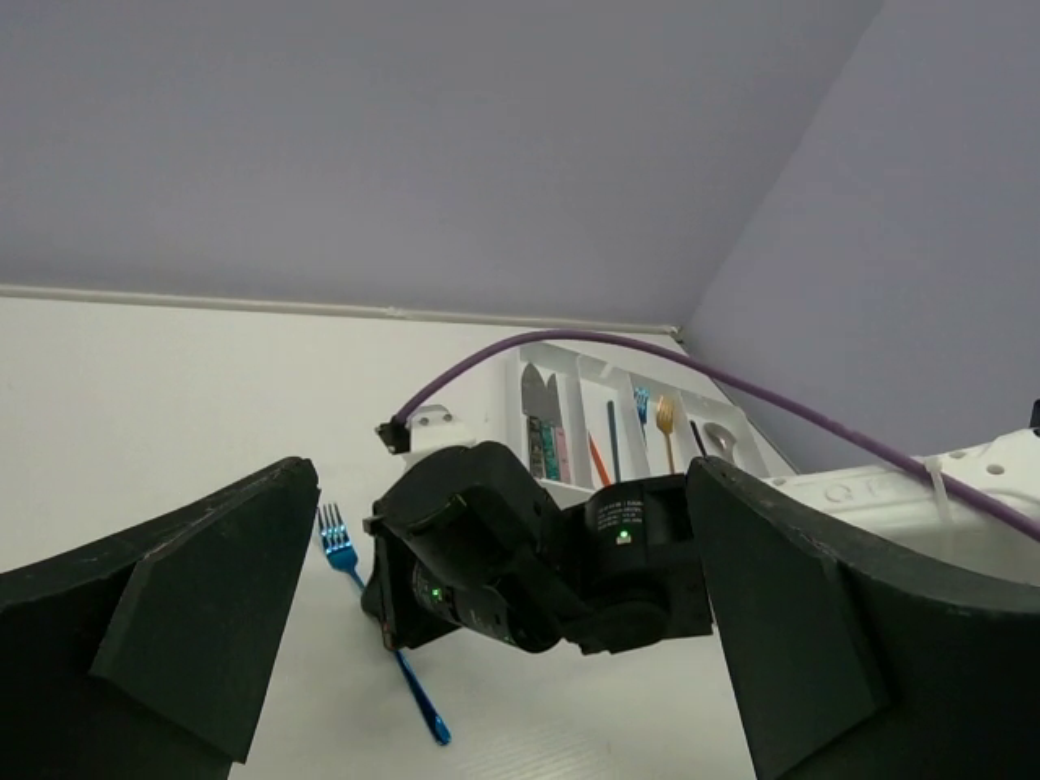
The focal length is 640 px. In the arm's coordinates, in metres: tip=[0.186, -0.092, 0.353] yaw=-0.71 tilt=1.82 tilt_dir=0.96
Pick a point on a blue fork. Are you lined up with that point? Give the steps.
Blue fork: at (337, 545)
Where the gripper would land, going straight down: below the image
Error right in the image ≈ -0.034 m
Error up in the image ≈ 0.246 m
Image right, in the arm's axes = (cos(yaw), sin(yaw)) = (cos(-0.71), sin(-0.71)) = (0.758, -0.652)
Image up, in the arm's axes = (-sin(yaw), cos(yaw)) = (0.652, 0.758)
Move = error right × image right + error up × image up = -0.034 × (0.758, -0.652) + 0.246 × (0.652, 0.758) = (0.135, 0.209) m
Goal = tip + move = (0.186, -0.092) + (0.135, 0.209) = (0.321, 0.117) m
Length of the move = √(0.135² + 0.209²) = 0.249 m
Lined up (within 0.02 m)? 0.249 ≥ 0.02, so no
